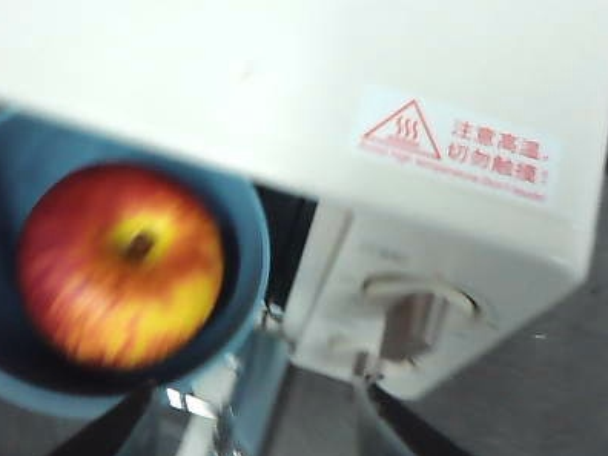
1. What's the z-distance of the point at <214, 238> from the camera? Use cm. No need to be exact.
24 cm
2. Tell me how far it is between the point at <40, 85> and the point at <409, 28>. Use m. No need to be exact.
0.10 m
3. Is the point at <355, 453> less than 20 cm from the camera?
Nope
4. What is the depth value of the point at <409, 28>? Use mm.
205 mm
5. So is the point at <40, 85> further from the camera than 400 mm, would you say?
Nope
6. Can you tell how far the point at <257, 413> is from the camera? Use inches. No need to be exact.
12 in
